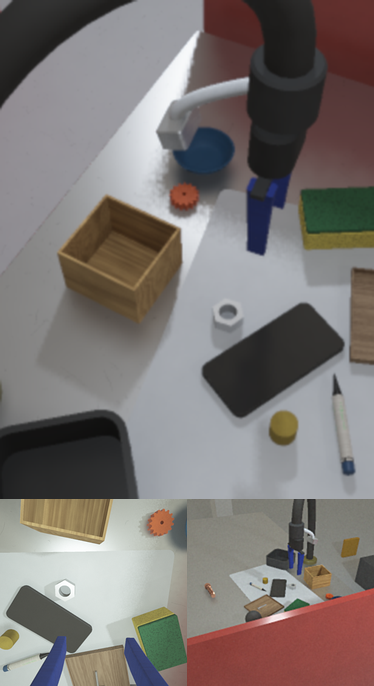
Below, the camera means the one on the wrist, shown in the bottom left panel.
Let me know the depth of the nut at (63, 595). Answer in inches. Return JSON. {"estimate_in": 9.4}
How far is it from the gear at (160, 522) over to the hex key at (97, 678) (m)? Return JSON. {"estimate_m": 0.322}
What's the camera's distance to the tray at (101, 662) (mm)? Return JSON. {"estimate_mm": 291}
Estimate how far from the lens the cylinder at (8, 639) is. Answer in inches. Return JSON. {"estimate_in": 9.6}
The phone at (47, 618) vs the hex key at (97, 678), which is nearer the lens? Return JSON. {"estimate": "phone"}
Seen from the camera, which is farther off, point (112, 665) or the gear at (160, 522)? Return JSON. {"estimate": "point (112, 665)"}
